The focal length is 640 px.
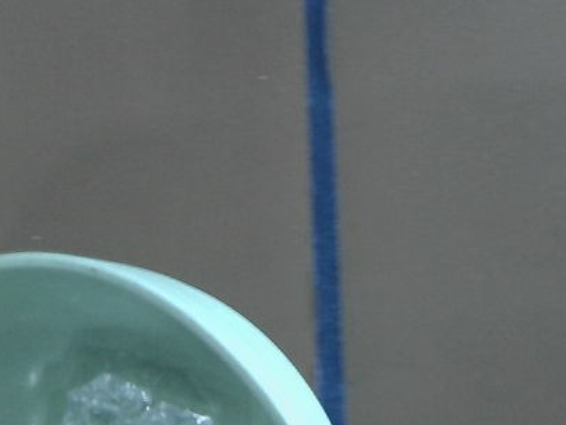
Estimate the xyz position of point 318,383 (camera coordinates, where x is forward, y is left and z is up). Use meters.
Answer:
(0.242, -0.013, -0.063)

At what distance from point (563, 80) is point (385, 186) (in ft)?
0.240

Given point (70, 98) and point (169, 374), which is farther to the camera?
point (70, 98)

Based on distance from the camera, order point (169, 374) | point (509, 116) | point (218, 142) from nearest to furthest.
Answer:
point (169, 374), point (509, 116), point (218, 142)

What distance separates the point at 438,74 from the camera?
234 mm

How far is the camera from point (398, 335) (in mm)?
236

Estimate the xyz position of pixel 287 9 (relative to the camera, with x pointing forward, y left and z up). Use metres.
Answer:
(0.247, -0.002, 0.079)

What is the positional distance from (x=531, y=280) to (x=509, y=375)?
0.034m

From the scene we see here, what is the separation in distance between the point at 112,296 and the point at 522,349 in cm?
14.0

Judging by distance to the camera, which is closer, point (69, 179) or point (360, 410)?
point (360, 410)

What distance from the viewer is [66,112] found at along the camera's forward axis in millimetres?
268

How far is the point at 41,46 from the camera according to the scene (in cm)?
27.1

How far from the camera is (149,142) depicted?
25.9 cm

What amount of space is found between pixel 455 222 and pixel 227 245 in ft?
0.282

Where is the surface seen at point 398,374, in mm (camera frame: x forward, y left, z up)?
(236, -42, -58)

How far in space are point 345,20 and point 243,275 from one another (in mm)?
105

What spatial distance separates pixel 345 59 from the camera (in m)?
0.242

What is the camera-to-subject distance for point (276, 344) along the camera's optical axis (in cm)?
24.6

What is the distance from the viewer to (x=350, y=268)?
9.46 inches

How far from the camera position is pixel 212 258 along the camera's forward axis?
0.252m

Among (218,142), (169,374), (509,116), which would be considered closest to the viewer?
(169,374)

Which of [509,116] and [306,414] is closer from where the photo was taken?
[306,414]

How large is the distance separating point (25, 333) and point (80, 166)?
99mm
